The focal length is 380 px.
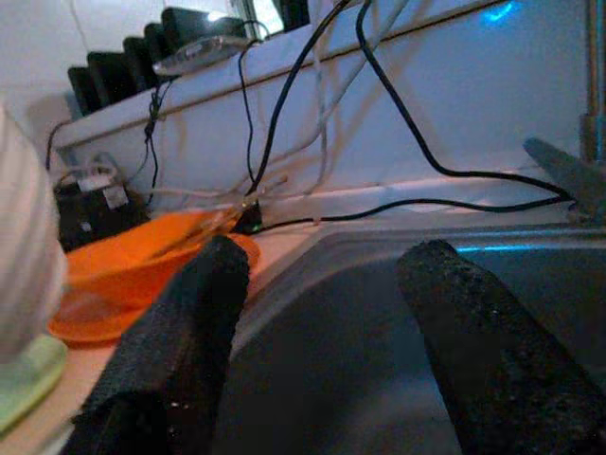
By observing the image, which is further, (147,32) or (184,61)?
(147,32)

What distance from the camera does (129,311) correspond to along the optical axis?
1.159 feet

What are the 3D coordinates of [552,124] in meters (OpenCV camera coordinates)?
(0.224, -0.088, 0.333)

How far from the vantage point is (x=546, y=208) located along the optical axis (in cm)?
33.9

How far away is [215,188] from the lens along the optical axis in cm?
57.6

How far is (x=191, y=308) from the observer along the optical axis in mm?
68

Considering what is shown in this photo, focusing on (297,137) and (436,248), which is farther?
(297,137)

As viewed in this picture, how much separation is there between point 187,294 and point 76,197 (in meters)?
0.65

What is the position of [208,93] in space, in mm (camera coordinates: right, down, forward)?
(-126, -177, 516)

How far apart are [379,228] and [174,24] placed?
447 mm

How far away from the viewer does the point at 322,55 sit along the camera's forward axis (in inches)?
15.90

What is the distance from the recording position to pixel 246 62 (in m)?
0.47

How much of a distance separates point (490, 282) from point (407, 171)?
359 mm

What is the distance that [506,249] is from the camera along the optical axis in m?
0.30

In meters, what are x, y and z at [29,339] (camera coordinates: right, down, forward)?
(-0.101, 0.044, 0.141)

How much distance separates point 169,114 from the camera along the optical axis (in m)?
0.58

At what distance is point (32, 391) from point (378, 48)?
0.41 meters

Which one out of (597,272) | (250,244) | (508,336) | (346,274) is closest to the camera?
(508,336)

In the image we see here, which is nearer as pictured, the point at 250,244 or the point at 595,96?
the point at 595,96

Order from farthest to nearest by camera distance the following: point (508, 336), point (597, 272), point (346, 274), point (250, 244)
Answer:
1. point (250, 244)
2. point (346, 274)
3. point (597, 272)
4. point (508, 336)

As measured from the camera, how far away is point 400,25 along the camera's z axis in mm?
354

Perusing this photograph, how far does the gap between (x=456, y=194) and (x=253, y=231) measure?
0.26 meters

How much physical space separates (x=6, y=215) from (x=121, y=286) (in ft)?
0.68
